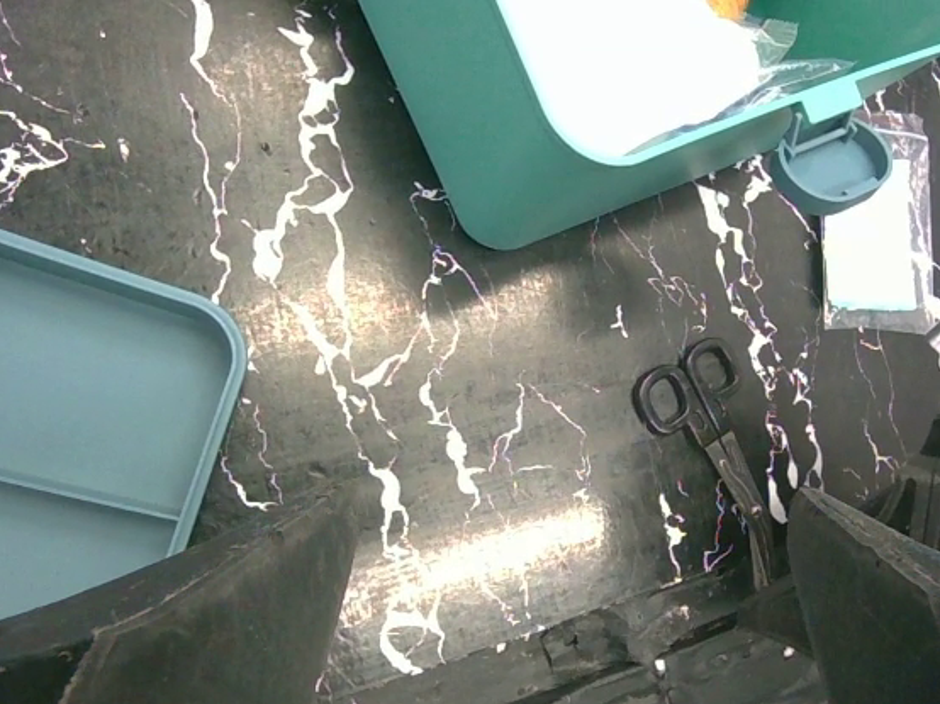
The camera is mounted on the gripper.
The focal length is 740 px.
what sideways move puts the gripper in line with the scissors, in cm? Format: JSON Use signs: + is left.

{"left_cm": -6.3}

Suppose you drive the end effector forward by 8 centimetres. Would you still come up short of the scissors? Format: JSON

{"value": true}

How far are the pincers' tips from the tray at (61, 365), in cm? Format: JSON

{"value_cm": 22.3}

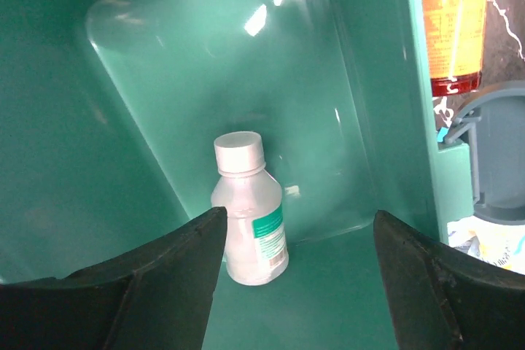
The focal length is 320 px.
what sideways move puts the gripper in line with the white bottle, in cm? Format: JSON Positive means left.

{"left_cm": 2.7}

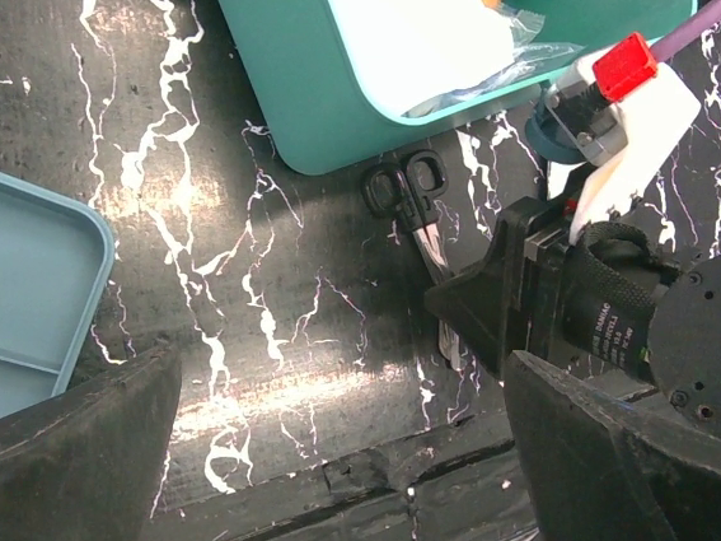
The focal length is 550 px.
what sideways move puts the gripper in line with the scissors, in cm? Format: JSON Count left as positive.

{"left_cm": -3.4}

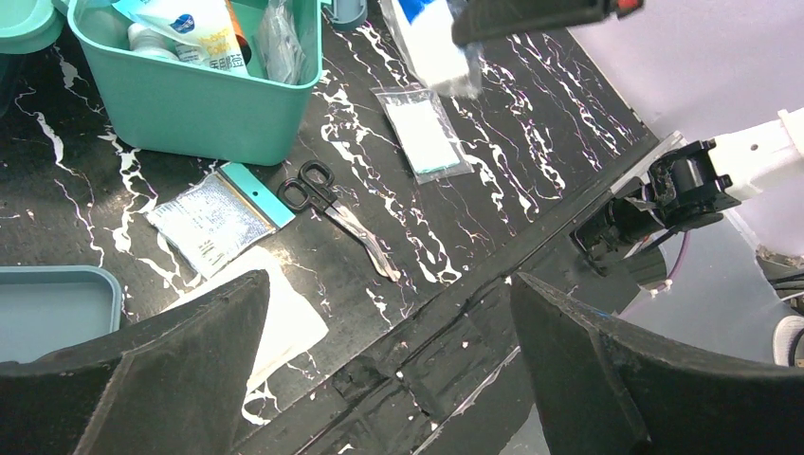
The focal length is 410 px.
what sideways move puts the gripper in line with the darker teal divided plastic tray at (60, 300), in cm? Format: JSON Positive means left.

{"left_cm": 23.7}

